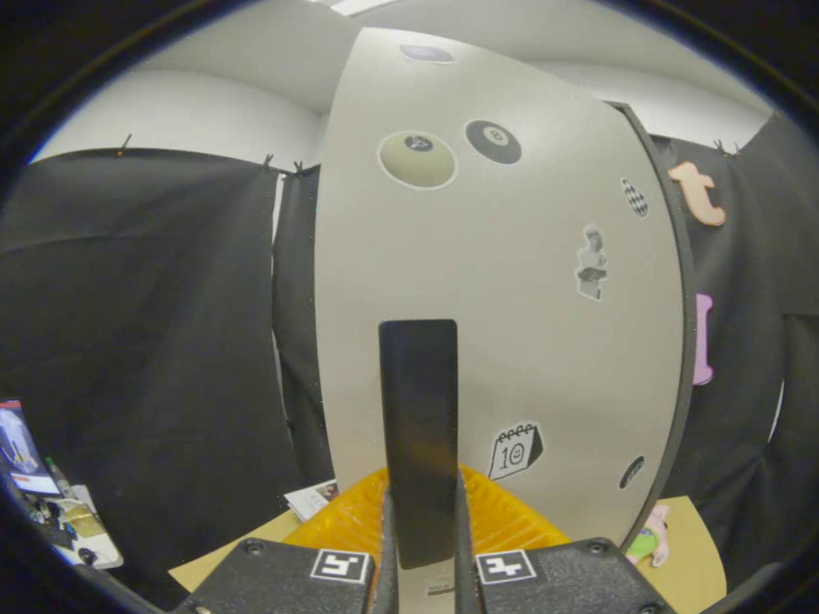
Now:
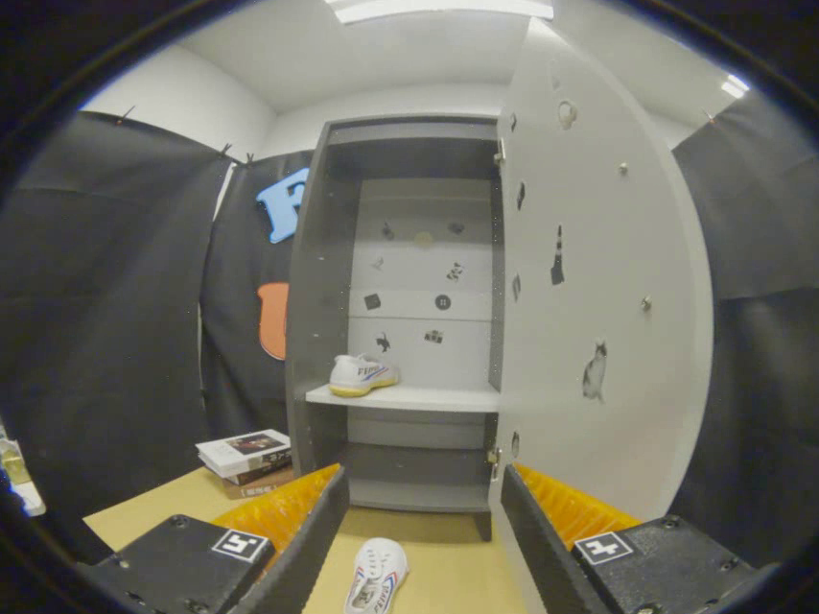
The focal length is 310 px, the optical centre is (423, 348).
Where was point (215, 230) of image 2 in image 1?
[277, 252]
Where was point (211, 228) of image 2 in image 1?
[272, 250]
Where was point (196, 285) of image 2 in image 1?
[266, 314]
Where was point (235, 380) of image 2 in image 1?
[319, 407]
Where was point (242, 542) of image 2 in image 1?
on the gripper
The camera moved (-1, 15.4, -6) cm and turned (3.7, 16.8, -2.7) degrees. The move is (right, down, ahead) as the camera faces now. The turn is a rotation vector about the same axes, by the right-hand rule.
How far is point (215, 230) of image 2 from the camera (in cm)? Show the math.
Match in image 1: (277, 252)
Lens distortion: too large to triangulate
Depth by eye: about 93.5 cm
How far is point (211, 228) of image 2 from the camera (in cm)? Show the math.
Match in image 1: (272, 250)
Lens distortion: too large to triangulate
Depth by eye: about 92.4 cm
